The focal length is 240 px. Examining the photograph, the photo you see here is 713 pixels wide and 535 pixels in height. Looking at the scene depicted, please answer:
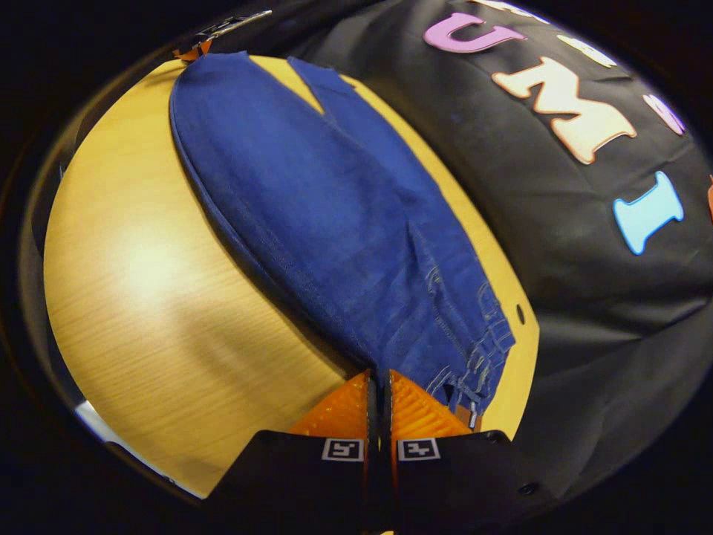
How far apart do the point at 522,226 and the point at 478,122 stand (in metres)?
0.33

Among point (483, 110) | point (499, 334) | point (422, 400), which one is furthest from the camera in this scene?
point (483, 110)

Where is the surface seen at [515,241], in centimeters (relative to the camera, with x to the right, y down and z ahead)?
(41.0, -7.9, 51.5)

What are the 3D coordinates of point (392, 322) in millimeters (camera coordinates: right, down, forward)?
(31, 55, 203)

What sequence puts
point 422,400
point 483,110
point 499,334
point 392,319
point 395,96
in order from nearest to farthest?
1. point 422,400
2. point 392,319
3. point 499,334
4. point 483,110
5. point 395,96

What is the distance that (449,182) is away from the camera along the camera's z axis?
0.52 meters

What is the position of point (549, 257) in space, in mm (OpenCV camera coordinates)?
(490, -33, 463)

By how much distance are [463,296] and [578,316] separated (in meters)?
0.51

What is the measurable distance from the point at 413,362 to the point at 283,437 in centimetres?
14.9

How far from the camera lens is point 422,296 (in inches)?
9.60

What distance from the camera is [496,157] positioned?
0.46 metres

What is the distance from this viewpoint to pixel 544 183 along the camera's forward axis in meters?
0.40

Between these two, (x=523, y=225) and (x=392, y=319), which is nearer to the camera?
(x=392, y=319)

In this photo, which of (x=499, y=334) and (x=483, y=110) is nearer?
(x=499, y=334)

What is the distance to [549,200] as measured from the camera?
0.41m

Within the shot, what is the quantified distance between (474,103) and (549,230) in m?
0.42

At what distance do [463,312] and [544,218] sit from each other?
40.7cm

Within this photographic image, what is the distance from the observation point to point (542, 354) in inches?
21.81

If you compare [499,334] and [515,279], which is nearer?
[499,334]

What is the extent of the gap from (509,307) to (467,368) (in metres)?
0.28

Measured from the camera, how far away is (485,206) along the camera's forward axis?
0.54 metres

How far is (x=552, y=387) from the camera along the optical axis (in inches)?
18.02

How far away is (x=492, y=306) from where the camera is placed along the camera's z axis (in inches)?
13.80
